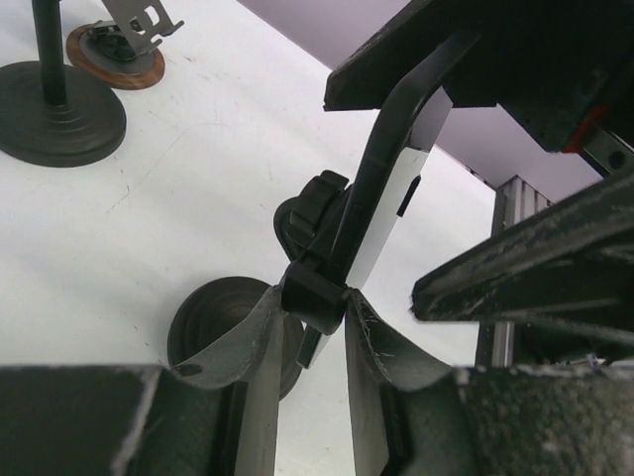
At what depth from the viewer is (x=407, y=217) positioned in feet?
1.63

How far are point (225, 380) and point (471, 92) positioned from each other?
5.91 inches

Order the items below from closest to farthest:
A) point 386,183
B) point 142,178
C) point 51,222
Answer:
1. point 386,183
2. point 51,222
3. point 142,178

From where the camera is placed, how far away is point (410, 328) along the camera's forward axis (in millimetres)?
412

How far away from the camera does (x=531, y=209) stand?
2.117 feet

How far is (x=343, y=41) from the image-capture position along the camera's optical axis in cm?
61.9

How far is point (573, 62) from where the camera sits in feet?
0.44

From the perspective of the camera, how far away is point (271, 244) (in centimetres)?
38.5

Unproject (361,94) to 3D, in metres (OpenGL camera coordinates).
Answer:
(0.016, 0.056, -0.149)

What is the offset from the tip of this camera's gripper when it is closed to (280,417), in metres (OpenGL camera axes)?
(-0.030, -0.124, -0.159)

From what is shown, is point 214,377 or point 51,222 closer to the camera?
point 214,377

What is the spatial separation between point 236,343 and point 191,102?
0.40 metres

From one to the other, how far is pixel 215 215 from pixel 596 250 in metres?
0.33

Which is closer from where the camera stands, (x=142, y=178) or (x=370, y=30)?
(x=142, y=178)

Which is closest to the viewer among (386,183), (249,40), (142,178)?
(386,183)

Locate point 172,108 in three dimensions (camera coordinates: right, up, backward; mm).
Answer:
(-158, 142, -413)

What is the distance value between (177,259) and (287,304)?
226mm

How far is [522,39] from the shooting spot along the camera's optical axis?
0.486 feet

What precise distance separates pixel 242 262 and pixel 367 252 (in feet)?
0.77

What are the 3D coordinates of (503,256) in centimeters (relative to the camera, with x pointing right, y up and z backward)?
(3.8, -0.3, -8.0)

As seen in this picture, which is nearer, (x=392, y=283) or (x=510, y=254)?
(x=510, y=254)

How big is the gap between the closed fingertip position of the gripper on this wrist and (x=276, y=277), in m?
0.22

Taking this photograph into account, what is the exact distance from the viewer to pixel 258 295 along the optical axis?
1.114 ft

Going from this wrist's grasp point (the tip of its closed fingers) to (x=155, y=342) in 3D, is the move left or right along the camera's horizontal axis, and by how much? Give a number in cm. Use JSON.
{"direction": "left", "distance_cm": 12.4}

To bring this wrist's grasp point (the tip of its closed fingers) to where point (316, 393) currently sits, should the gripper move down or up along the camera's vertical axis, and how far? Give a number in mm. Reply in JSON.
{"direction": "down", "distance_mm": 113}

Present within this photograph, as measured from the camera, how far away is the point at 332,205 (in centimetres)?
14.4
